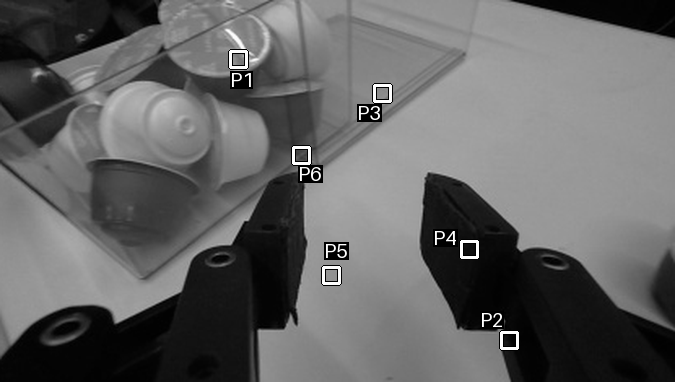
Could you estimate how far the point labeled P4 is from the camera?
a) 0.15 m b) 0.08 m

b)

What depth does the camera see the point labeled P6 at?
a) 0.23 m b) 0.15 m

a)

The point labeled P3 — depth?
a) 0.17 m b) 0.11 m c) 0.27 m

c)

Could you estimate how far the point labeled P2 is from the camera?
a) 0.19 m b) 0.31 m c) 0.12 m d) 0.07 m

d)

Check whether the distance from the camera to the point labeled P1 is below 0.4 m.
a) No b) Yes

b)

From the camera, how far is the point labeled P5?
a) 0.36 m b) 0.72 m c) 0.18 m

c)

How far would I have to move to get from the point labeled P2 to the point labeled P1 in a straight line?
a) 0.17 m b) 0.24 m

a)

